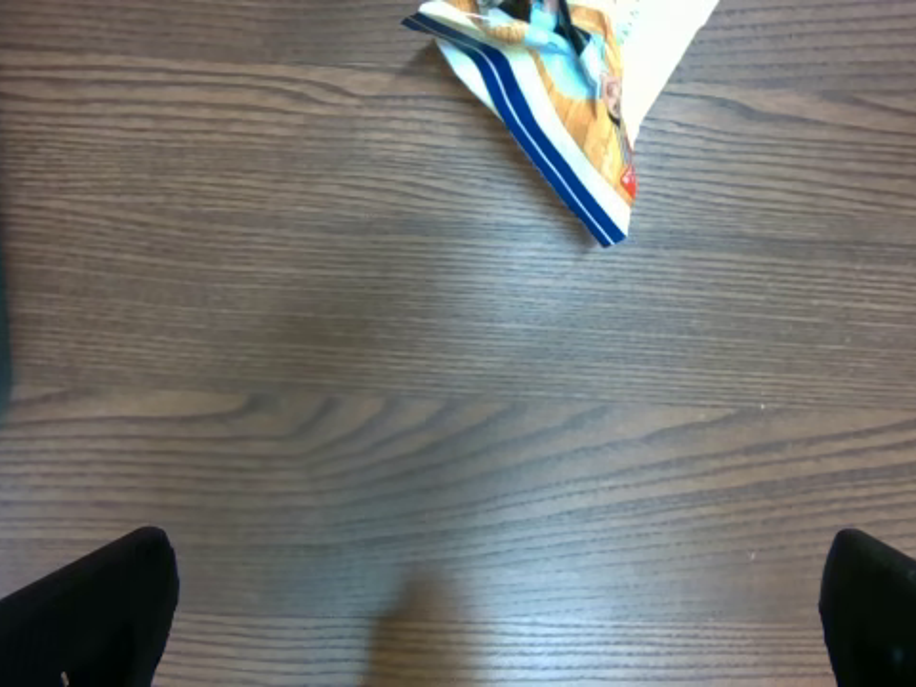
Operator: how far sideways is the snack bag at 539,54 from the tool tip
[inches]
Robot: 0.8 in to the right
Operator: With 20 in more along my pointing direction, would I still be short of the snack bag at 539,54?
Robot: no
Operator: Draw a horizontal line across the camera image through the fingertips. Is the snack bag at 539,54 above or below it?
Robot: above
